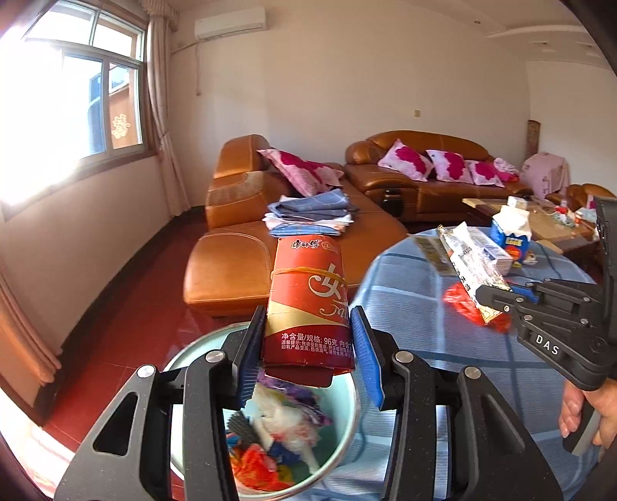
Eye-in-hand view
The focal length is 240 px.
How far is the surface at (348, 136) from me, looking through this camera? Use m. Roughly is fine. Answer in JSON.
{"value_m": 2.4}
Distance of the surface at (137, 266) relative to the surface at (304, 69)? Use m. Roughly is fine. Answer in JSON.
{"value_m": 2.6}
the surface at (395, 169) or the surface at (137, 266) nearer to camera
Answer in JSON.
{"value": "surface at (137, 266)"}
